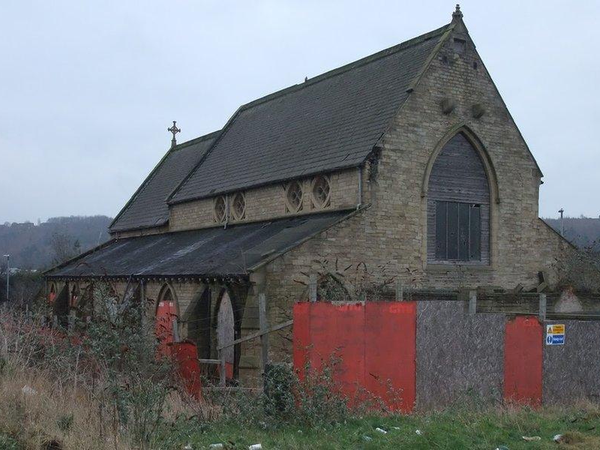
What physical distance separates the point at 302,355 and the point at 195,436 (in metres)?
3.61

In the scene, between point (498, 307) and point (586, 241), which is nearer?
point (498, 307)

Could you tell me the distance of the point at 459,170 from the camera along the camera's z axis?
24.5 m

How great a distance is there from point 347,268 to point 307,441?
10.9m

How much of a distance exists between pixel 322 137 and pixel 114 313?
43.4ft

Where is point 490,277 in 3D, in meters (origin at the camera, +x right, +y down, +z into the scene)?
(5.85, 1.63, 24.57)

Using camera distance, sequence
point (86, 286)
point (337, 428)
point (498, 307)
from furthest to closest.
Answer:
point (86, 286)
point (498, 307)
point (337, 428)

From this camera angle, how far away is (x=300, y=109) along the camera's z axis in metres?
31.0

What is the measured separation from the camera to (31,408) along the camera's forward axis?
34.4 ft

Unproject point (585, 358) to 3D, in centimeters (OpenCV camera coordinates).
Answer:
(595, 277, 1656)

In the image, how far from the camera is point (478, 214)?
24893 millimetres

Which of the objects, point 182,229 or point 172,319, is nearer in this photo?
point 172,319

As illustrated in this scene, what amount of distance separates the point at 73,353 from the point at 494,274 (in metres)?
14.8

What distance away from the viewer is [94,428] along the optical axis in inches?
375

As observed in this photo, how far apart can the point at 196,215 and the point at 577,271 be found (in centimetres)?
1493

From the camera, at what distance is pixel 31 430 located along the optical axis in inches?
380

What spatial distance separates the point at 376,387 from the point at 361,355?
0.61 metres

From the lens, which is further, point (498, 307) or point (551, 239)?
point (551, 239)

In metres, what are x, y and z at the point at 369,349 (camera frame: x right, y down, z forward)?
(1.20, 2.15, 13.84)

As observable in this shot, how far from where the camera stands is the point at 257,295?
1954 centimetres

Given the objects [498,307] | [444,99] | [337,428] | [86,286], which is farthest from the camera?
[86,286]

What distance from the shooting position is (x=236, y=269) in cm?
2075

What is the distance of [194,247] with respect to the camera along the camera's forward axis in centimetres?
2804
